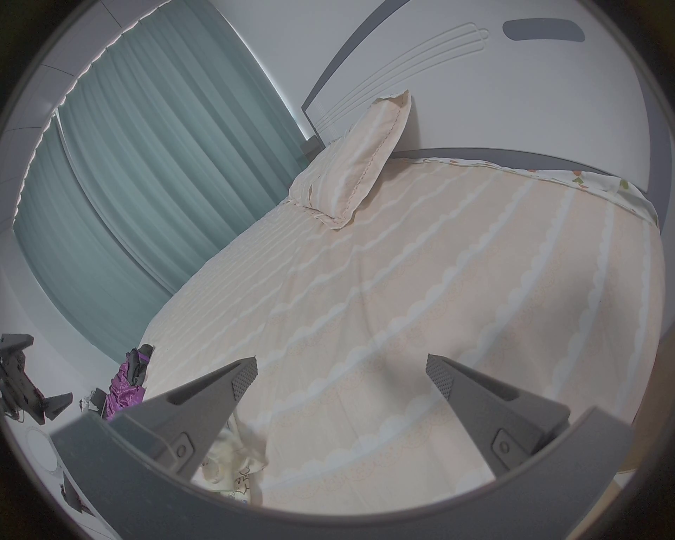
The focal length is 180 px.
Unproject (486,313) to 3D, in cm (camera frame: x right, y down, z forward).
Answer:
(14.4, 4.1, 14.2)

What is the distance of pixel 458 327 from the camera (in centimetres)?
14.9

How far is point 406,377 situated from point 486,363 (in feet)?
0.23

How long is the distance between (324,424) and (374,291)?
16.2cm

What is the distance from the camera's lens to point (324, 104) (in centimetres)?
72.1

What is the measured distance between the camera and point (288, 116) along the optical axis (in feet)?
3.76

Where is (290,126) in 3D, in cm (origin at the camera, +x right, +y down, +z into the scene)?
(-37.1, -115.1, 119.6)

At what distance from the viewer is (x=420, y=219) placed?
0.29m

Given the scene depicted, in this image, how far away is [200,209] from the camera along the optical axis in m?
1.17

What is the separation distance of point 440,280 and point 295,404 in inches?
8.51

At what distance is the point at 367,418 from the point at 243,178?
5.143ft

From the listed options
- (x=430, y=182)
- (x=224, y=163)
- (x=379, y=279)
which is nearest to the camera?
(x=379, y=279)

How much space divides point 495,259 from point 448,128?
0.40 m

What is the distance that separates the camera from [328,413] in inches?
5.87

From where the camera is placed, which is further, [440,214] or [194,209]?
[194,209]

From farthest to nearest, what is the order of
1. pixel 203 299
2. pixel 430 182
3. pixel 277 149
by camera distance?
pixel 277 149
pixel 203 299
pixel 430 182

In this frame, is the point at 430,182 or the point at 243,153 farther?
the point at 243,153

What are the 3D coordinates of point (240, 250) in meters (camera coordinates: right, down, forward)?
(-0.444, -0.090, 0.775)

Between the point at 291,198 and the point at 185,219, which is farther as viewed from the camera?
the point at 185,219

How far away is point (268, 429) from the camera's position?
15.7 centimetres

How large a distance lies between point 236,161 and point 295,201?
2.728 feet

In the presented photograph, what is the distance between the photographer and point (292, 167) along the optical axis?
1.39m

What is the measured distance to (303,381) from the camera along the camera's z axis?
7.36 inches
